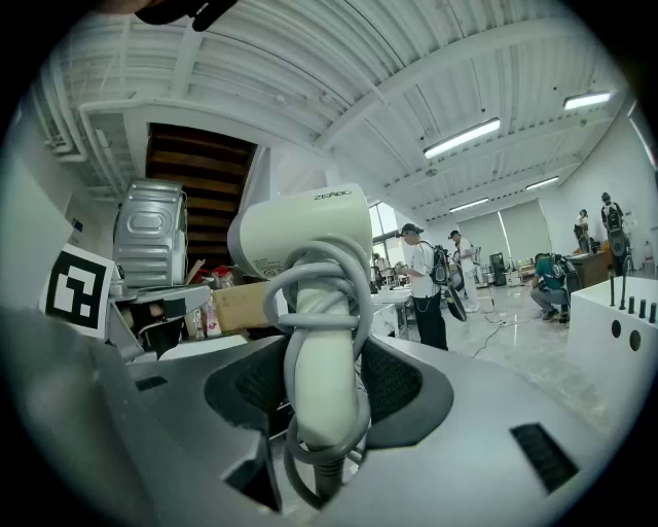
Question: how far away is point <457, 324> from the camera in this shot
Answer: About 204 centimetres

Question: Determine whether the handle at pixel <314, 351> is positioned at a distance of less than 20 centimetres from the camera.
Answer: Yes

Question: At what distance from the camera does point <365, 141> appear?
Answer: About 184 centimetres

